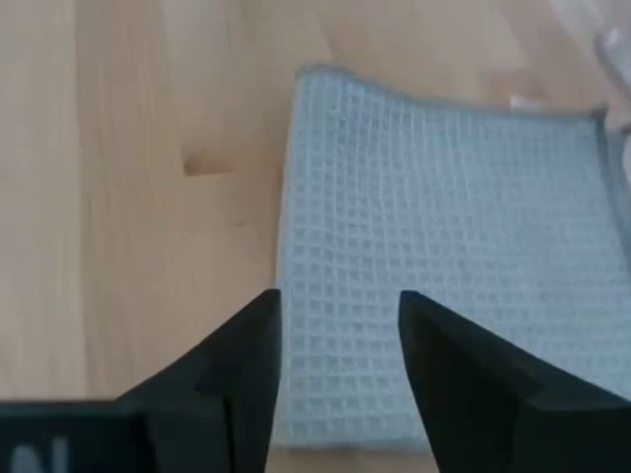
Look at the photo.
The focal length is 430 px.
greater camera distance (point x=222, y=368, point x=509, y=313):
Point x=509, y=313
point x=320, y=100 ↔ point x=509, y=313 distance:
14 cm
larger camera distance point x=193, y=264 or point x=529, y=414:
Point x=193, y=264
